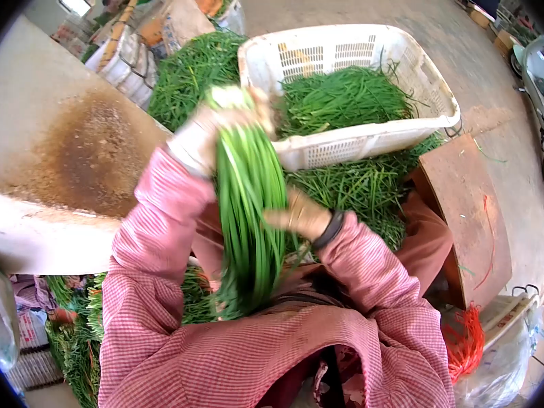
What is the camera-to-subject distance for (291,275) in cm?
41.6

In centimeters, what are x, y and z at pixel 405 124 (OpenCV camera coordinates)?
(35.1, -21.2, 43.6)

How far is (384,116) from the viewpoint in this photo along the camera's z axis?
70.2 centimetres

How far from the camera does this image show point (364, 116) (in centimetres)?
70.5

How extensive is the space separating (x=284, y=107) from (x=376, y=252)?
803 millimetres

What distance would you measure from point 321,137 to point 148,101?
69.6cm

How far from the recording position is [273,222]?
0.823 feet

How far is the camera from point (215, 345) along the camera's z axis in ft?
0.569

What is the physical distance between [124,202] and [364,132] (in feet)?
1.849

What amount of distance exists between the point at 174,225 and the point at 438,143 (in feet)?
3.645

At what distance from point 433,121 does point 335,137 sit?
1.020ft

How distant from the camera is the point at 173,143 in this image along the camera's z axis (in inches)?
7.70

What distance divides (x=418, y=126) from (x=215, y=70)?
27.00 inches

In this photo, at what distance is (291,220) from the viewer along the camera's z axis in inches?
10.23

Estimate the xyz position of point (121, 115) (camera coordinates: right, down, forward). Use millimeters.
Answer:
(-386, -229, 396)

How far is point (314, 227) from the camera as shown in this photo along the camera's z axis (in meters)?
0.267

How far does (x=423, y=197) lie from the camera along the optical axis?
572 millimetres

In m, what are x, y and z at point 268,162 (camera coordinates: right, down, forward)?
(-0.005, -0.048, 0.239)
